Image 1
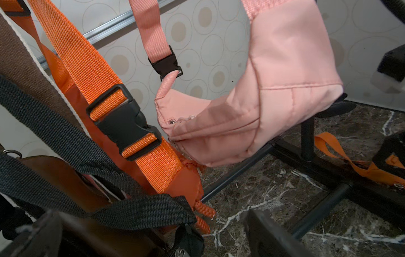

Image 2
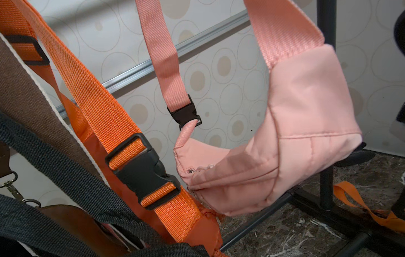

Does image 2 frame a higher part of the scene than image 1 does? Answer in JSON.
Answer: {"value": "yes"}
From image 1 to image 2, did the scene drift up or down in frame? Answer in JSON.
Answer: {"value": "down"}
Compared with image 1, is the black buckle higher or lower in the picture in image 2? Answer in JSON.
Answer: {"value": "lower"}
